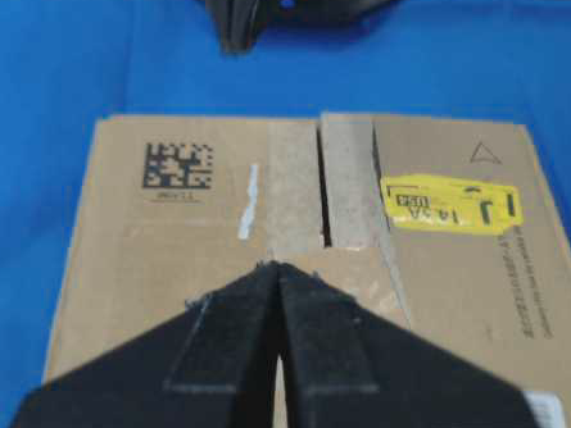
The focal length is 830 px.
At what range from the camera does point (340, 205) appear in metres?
0.360

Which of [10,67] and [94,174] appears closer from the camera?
[94,174]

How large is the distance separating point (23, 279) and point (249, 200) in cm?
17.4

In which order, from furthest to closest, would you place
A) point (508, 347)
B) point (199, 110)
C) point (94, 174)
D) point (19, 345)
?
point (199, 110) → point (19, 345) → point (94, 174) → point (508, 347)

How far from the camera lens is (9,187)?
51.4 centimetres

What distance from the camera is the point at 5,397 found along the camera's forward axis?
0.410 metres

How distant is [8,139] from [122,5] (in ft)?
0.562

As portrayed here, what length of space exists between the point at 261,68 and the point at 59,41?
15.1 cm

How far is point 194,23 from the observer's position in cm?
65.0

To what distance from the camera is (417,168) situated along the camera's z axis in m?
0.379

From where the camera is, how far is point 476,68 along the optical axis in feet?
2.073

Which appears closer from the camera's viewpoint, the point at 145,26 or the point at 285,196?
the point at 285,196

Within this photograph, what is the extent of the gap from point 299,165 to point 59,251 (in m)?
0.178

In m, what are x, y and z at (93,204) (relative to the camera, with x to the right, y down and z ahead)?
(-0.082, -0.004, 0.356)

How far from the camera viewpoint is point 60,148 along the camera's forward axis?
0.543m

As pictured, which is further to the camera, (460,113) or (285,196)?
(460,113)

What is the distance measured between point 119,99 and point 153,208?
0.247m

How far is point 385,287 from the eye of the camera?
328 millimetres

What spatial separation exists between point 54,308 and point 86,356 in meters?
0.160

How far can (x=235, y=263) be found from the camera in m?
0.334

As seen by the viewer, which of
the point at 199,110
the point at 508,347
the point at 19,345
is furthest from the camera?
the point at 199,110

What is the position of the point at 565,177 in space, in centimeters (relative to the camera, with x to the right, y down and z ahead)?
(18.5, -2.4, 55.3)

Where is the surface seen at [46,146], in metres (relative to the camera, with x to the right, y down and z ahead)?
(-0.155, -0.044, 0.543)
